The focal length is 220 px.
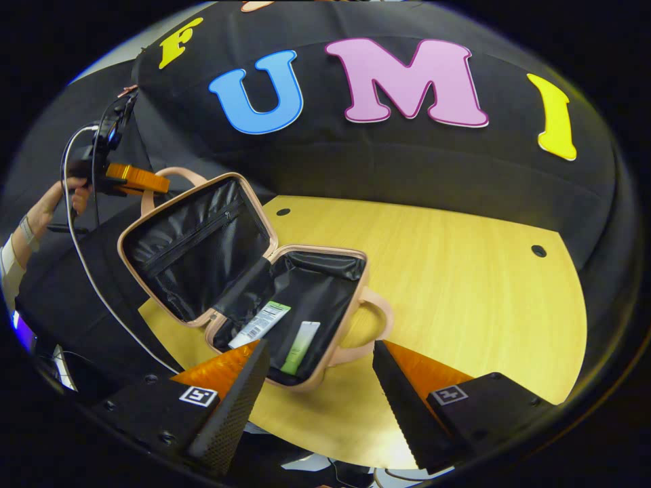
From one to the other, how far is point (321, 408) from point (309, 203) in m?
0.761

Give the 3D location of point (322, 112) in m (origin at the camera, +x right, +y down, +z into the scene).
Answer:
(-0.004, -0.430, 0.520)

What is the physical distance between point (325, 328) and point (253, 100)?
0.737 m

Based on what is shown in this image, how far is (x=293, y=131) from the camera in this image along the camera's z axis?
0.606 metres

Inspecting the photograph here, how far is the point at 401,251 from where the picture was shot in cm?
52.9

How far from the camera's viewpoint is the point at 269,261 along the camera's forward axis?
0.459 m

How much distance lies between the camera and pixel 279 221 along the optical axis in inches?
30.36

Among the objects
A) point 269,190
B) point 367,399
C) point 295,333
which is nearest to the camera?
point 367,399

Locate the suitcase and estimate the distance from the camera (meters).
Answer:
(260, 270), 0.436 meters

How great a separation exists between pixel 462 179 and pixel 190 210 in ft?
2.244

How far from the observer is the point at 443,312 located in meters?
0.359

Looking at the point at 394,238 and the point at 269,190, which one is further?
the point at 269,190

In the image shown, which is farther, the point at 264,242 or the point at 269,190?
the point at 269,190

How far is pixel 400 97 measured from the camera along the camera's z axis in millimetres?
401

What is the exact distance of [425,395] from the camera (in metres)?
0.066

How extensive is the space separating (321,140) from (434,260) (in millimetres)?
510

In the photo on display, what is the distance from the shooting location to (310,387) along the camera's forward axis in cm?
22.7

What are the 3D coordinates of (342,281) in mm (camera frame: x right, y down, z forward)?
(37, 90, 448)
